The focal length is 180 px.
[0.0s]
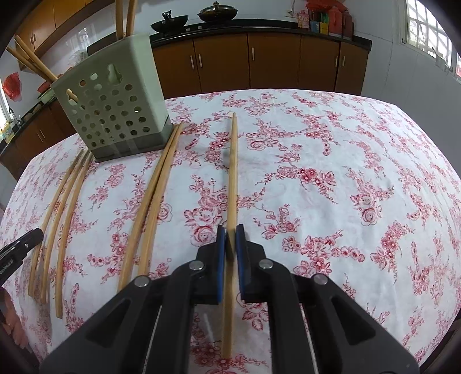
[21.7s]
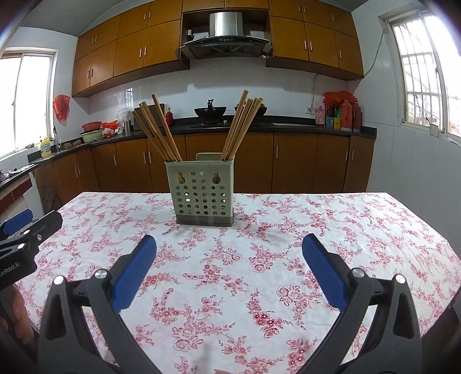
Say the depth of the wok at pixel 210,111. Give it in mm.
About 1507 mm

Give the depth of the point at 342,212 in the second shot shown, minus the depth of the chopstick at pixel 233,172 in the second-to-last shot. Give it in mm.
239 mm

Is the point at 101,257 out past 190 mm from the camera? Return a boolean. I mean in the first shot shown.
False

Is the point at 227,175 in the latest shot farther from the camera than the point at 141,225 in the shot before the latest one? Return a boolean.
True

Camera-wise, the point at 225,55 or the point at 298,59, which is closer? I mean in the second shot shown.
The point at 298,59

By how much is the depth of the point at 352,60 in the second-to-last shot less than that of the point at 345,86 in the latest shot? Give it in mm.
695 mm

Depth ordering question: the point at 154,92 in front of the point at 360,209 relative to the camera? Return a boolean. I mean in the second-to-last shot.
False

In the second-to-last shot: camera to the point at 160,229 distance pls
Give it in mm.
About 139 mm

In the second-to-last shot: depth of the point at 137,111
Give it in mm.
About 166 mm

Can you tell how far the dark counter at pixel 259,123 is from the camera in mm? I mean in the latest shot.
About 1541 mm

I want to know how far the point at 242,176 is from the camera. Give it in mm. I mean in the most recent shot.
About 1584 mm

